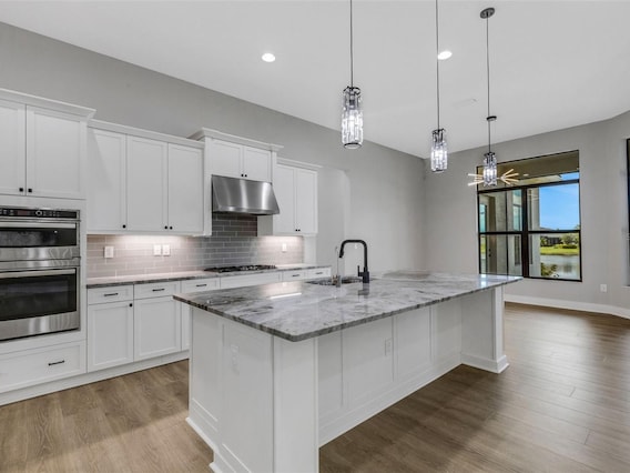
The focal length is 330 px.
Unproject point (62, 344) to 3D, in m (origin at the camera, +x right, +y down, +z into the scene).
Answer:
(-2.11, 0.90, 2.72)

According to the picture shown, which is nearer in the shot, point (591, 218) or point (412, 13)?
point (412, 13)

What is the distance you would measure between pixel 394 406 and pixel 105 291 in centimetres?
264

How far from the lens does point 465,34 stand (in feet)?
10.6

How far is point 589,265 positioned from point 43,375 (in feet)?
25.1

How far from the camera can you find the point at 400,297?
204cm

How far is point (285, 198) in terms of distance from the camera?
475 centimetres

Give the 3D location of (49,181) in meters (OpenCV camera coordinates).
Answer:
(-2.23, -0.46, 2.73)

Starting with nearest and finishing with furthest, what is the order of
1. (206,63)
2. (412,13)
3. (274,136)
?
1. (412,13)
2. (206,63)
3. (274,136)

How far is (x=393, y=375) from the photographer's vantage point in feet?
8.17

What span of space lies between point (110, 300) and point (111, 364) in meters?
0.58

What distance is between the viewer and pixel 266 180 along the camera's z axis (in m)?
4.41

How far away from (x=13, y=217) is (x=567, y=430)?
13.8ft

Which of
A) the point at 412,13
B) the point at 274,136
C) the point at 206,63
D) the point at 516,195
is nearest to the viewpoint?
the point at 412,13

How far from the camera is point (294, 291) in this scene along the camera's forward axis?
7.46ft

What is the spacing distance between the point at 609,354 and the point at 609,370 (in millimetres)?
554

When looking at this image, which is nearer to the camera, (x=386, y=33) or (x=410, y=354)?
(x=410, y=354)

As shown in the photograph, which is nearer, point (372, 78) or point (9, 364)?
point (9, 364)

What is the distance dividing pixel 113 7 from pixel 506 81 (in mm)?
4352

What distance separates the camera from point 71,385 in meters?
2.80

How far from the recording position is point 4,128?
8.36ft

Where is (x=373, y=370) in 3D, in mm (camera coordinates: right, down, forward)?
(408, 938, 2314)

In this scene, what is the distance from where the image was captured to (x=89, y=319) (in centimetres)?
285
